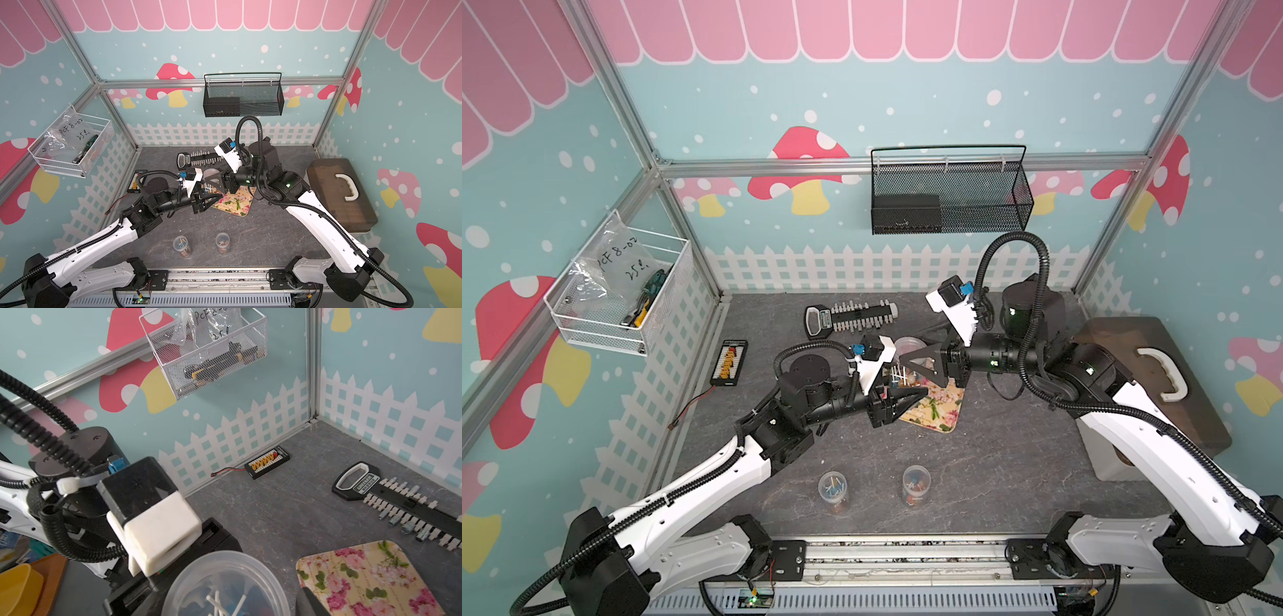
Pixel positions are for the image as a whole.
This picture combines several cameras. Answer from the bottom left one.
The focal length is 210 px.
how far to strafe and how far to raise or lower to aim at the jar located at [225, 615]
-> Left 2 millimeters, down 6 millimeters
